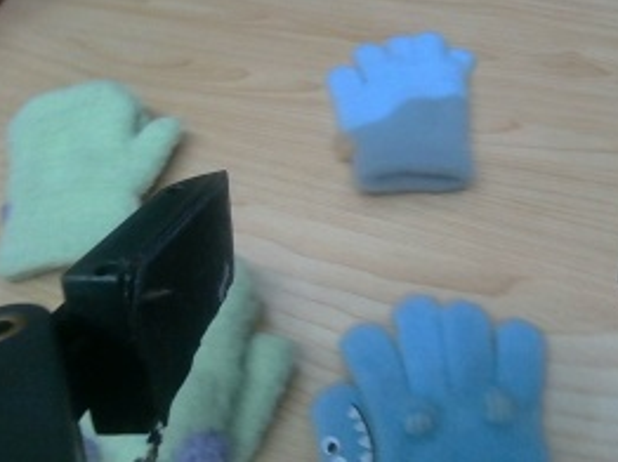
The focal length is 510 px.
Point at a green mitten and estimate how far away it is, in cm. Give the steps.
Location: (90, 149)
Edge pixels: (4, 276), (122, 89)
Span in pixels = sqrt((122 - 4)^2 + (276 - 89)^2) = 221 px
Physical span ≈ 11.0 cm
Distance from the camera = focal length * physical span / span in pixels = 510 * 11.0 / 221 = 25.4 cm
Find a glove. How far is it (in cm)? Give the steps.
Location: (442, 397)
Edge pixels: (352, 379), (541, 379)
Span in pixels = 541 - 352 = 189 px
Physical span ≈ 6.8 cm
Distance from the camera = focal length * physical span / span in pixels = 510 * 6.8 / 189 = 18.3 cm
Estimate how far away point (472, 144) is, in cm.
27.5
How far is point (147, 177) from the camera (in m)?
0.251
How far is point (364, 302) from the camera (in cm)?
21.5
